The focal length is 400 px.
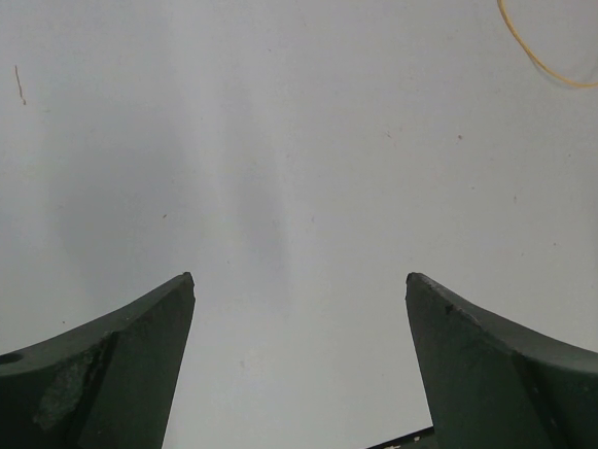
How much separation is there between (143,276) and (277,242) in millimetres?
100

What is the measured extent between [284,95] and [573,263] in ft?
1.065

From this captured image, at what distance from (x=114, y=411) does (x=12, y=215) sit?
0.235 m

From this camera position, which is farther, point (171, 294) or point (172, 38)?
point (172, 38)

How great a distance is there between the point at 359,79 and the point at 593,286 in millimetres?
315

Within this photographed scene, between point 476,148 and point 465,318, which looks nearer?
point 465,318

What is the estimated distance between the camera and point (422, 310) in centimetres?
12.8

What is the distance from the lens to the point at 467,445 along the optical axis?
94 millimetres

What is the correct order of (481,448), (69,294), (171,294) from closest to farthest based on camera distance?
(481,448) < (171,294) < (69,294)

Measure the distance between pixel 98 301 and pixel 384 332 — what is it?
222 mm

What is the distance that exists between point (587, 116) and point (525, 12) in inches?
4.70

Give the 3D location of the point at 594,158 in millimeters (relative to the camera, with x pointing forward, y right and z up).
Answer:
(398, 296, 67)

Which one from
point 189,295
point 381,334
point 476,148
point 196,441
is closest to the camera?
point 189,295

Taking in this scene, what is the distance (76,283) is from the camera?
0.273 m

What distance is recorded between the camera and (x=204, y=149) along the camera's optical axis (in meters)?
0.297

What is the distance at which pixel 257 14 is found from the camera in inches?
12.12

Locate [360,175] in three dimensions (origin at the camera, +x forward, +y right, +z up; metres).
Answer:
(0.331, 0.051, 0.040)

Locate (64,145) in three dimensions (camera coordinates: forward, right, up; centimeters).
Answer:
(27.2, -15.8, 5.3)

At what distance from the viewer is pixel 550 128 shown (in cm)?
38.3

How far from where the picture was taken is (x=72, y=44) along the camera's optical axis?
0.274m

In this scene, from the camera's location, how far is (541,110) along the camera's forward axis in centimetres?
38.1

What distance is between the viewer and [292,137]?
0.315m

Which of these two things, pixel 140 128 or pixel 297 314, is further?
pixel 297 314
